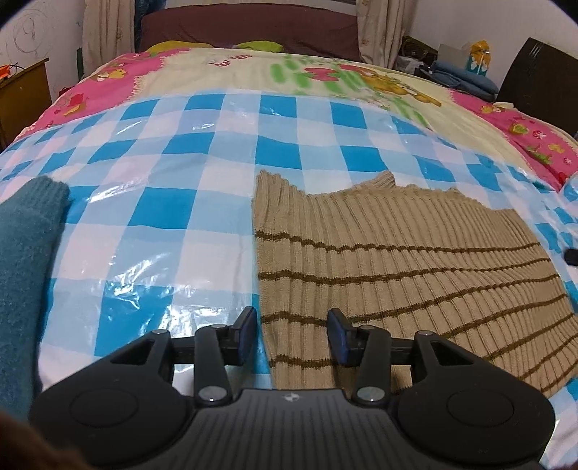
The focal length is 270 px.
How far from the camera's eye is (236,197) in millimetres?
248

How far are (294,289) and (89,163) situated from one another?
0.962 ft

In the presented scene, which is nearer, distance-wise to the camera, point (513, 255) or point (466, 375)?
point (466, 375)

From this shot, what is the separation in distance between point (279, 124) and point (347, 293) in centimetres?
27.0

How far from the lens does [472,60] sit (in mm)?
1132

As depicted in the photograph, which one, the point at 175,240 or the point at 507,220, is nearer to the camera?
the point at 175,240

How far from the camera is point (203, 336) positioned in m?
0.094

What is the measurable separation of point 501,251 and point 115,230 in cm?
38.6

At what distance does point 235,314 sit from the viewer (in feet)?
0.560

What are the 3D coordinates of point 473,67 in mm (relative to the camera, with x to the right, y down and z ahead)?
(1186, -1194, 1141)

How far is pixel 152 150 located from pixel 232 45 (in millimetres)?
1690

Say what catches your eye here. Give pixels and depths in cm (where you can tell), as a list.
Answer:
- blue-and-white checked plastic sheet [173, 187]: 23.8 cm
- teal knit garment [26, 274]

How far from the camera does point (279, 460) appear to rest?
40 millimetres

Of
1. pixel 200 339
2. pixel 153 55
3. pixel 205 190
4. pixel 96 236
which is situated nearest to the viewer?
pixel 200 339

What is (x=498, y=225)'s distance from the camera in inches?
10.60

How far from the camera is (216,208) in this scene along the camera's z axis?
0.763ft

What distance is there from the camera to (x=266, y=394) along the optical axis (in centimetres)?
6.0

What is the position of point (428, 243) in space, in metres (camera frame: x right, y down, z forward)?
(0.123, -0.007, 0.221)
